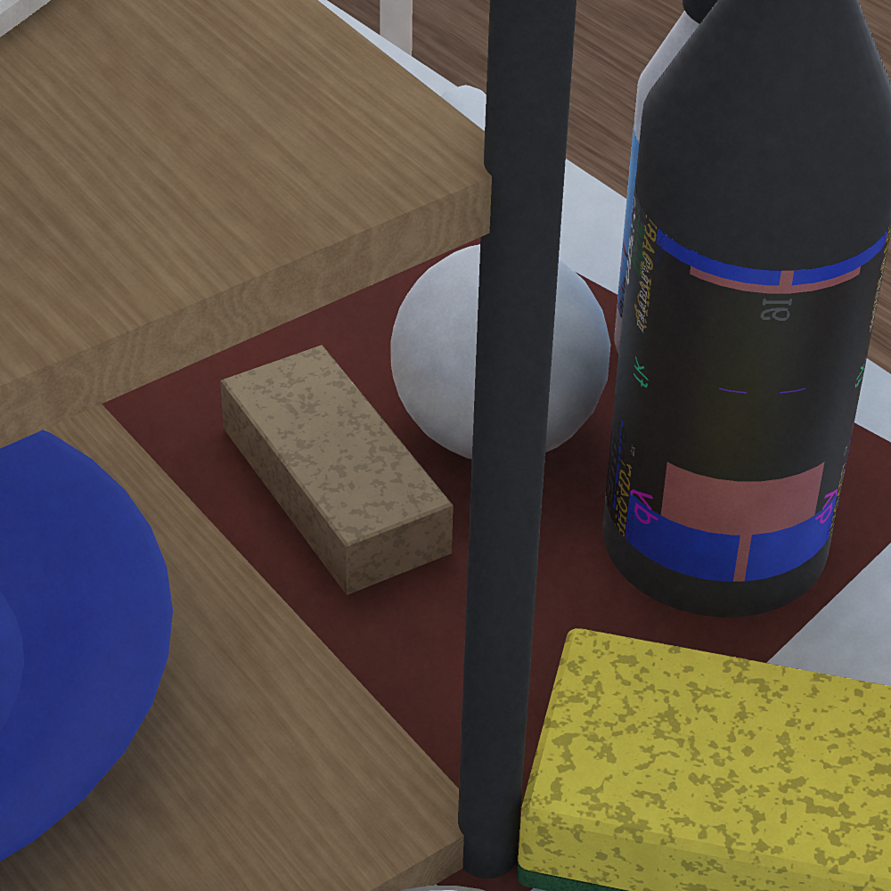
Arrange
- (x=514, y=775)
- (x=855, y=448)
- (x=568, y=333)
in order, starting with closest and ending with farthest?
(x=514, y=775) < (x=568, y=333) < (x=855, y=448)

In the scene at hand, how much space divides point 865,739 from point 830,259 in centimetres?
12.3

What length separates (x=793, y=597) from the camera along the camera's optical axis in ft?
2.151

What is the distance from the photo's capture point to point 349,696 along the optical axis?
609 millimetres

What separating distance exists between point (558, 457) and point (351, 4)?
1561 millimetres

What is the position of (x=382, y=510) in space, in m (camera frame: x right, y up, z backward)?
(-0.018, -0.019, -0.650)

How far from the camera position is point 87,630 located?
0.609 meters

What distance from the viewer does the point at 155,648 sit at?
0.592 metres

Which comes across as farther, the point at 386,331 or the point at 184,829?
the point at 386,331

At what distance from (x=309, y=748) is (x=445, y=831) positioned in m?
0.045

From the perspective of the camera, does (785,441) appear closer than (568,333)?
Yes

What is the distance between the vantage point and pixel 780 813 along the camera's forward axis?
22.11 inches

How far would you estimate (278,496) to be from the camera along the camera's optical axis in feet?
2.229

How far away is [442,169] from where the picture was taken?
1.431 ft

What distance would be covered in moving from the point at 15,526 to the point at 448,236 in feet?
0.802

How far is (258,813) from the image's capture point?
58.0 cm

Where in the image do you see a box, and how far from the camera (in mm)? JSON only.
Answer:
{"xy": [337, 469], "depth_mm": 663}

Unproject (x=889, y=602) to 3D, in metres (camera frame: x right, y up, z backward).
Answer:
(0.129, -0.046, -0.658)
